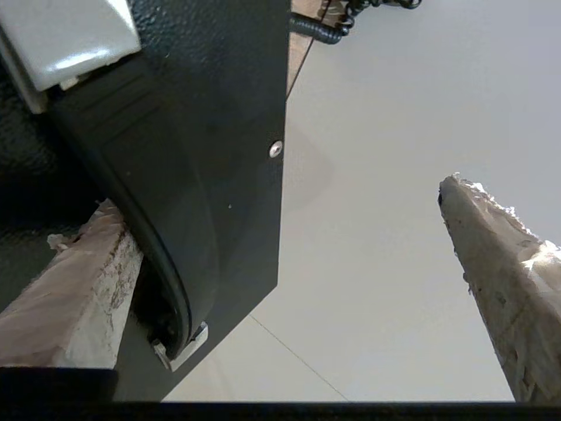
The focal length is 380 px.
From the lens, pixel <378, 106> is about 37.2 cm away.
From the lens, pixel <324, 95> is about 39.9 cm away.
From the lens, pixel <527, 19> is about 30.8 cm away.
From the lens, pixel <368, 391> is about 38.9 cm away.
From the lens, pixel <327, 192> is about 40.4 cm away.
